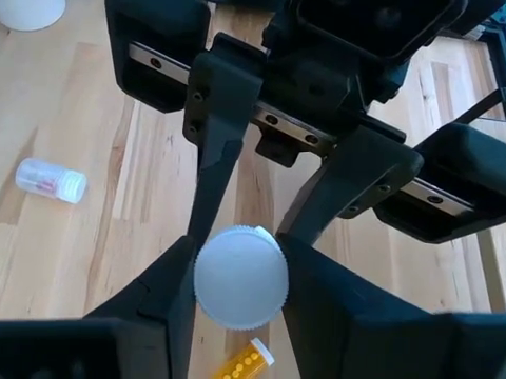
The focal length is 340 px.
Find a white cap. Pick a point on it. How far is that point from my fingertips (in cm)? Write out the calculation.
Where the fingertips would meet: at (239, 249), depth ≈ 10.9 cm
White cap: at (239, 264), depth ≈ 8.8 cm
Forward = object depth - fingertip depth = 8.8 - 10.9 = -2.1 cm
Right of the fingertips ≈ -0.2 cm
Down from the fingertips ≈ 0.0 cm
Distance = sqrt(forward^2 + right^2 + down^2) = sqrt((-2.1)^2 + (-0.2)^2 + 0.0^2) = 2.1 cm
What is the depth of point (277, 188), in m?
0.397
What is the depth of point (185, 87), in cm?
15.9
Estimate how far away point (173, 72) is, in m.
0.148
